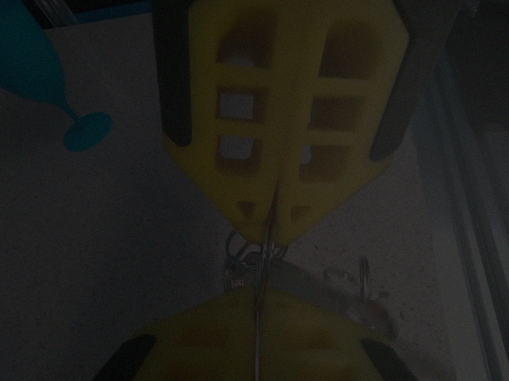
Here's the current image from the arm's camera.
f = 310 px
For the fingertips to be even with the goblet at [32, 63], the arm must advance 280 millimeters.
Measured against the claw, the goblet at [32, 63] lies left.
